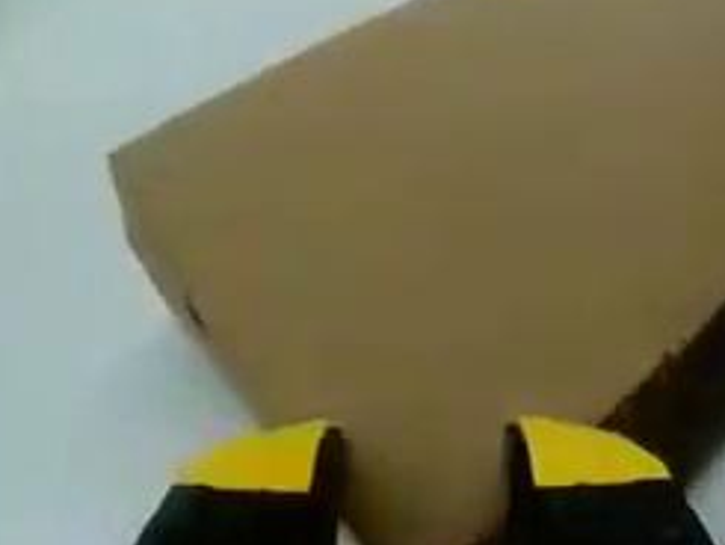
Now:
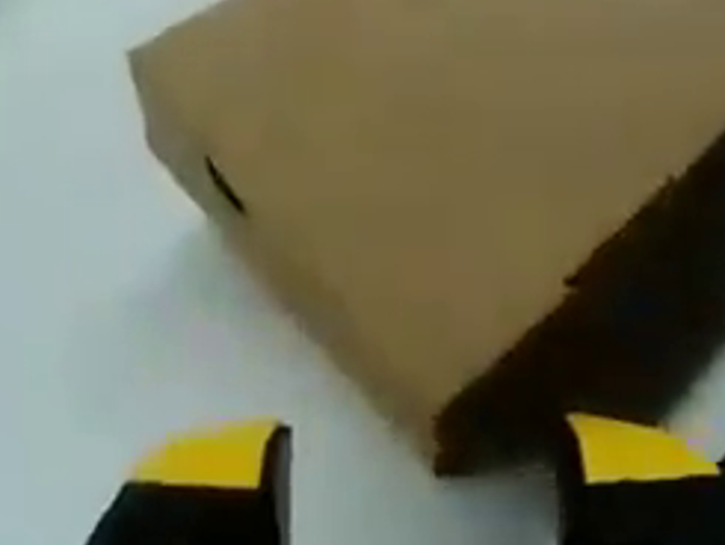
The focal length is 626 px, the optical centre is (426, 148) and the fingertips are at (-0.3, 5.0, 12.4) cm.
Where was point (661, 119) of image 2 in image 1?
[668, 261]
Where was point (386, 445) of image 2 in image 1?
out of view
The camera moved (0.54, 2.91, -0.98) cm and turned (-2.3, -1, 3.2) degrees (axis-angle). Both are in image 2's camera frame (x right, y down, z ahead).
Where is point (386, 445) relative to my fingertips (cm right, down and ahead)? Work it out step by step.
Same point in image 1: out of view, so can't triangulate
Estimated depth ≈ 19.2 cm
Right of the camera ≈ -1.3 cm
Down from the camera ≈ 9.9 cm
Offset = (right, down, depth) - fingertips = (-1.3, 9.9, 19.2) - (-0.3, 5.0, 12.4) = (-1.0, 4.9, 6.8) cm
Between the fingers? no
